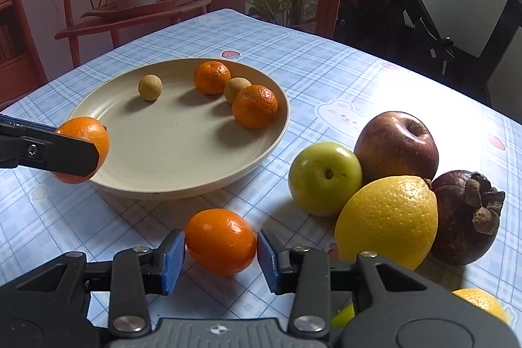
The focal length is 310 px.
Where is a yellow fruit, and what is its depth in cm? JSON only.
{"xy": [390, 218], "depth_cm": 13.2}
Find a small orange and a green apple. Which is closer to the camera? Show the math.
Small orange: pixel (219, 240), depth: about 13.1 cm
Green apple: pixel (324, 177), depth: about 17.2 cm
Compare the depths: 13.1 < 17.2
Closer: small orange
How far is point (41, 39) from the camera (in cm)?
69.8
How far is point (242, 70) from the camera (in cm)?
30.1
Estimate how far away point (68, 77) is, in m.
0.390
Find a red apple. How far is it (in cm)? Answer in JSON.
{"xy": [395, 143], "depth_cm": 16.7}
